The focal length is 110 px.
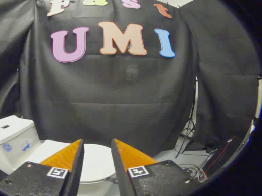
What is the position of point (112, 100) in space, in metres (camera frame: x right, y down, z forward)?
(-0.110, 0.019, 0.669)

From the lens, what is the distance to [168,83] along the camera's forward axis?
2.450ft

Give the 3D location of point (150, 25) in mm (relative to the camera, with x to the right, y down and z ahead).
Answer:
(210, -663, 722)

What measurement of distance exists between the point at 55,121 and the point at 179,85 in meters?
0.908

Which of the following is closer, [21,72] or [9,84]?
[9,84]

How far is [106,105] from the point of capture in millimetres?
662

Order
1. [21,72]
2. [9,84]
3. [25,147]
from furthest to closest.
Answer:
[21,72] → [9,84] → [25,147]

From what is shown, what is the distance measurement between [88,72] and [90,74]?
17mm

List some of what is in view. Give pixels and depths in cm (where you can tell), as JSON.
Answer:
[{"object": "small square black-and-white marker tag", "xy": [57, 172]}, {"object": "white boxy toilet tank", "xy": [6, 139]}, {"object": "white ceramic toilet", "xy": [91, 190]}, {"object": "pale floor", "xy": [170, 157], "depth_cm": 74.3}, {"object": "smooth white toilet lid", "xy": [98, 164]}, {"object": "black cloth booth wall", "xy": [111, 102], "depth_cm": 66.8}]

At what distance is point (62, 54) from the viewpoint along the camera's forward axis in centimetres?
57.9

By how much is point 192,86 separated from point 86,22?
1.025 meters

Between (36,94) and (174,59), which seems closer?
(36,94)

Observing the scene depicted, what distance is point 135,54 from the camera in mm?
696

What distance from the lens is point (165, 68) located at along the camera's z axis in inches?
29.74

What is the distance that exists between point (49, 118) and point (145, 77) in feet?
2.365

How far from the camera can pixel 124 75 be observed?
68.2 cm

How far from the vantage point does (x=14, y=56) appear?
1.270 feet

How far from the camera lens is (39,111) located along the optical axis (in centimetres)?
56.3
